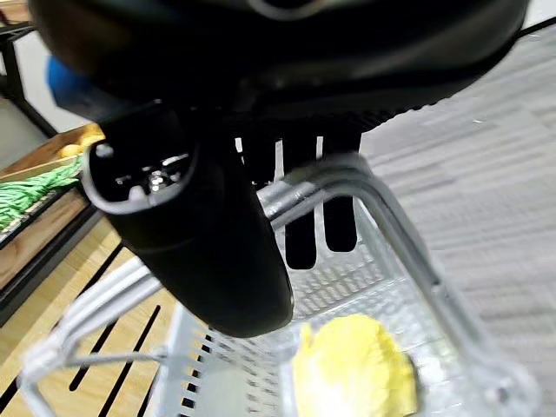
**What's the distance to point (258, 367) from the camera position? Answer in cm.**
I'd estimate 36.3 cm.

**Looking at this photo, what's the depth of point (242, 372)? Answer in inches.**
Close to 13.5 in.

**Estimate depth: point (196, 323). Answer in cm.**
Point (196, 323) sits about 32.5 cm away.

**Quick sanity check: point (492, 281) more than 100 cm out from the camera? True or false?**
False.

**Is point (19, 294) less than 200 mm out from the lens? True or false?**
False.

